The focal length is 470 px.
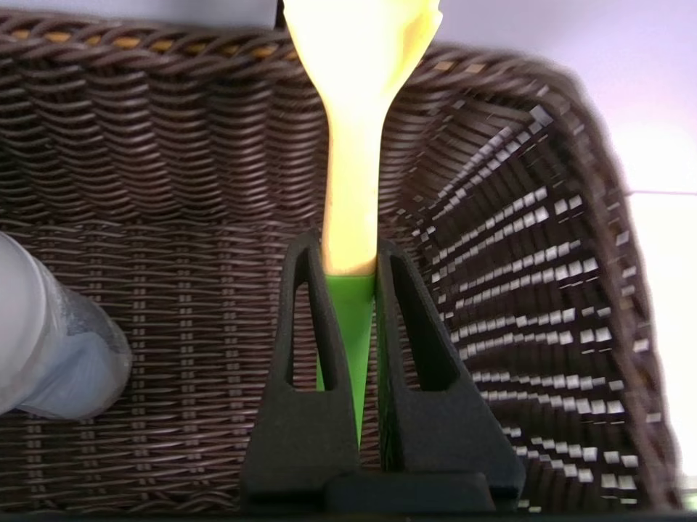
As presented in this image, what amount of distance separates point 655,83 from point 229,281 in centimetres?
20.3

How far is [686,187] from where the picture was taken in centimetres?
31.0

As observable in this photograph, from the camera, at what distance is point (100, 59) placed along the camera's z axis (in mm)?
138

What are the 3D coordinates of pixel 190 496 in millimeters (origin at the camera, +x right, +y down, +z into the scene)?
(-67, 100, 192)

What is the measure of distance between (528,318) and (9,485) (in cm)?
21.9

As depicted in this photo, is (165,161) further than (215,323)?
No

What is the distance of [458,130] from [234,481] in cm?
17.5

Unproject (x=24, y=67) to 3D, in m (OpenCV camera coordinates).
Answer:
(-0.101, -0.061, 0.137)

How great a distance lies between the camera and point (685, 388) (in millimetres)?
279

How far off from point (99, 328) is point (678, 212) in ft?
1.13

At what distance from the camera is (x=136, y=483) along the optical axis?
189mm

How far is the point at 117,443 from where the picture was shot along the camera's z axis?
0.19m

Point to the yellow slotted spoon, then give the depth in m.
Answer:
[353,145], 0.117 m

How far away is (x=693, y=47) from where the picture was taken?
7.18 inches

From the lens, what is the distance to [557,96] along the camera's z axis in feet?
0.57

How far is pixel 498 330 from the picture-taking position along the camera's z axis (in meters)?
0.20

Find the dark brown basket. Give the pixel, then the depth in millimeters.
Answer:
(173,188), 203 millimeters

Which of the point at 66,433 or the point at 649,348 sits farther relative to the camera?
the point at 66,433

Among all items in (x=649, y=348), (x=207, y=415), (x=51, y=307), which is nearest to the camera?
(x=51, y=307)
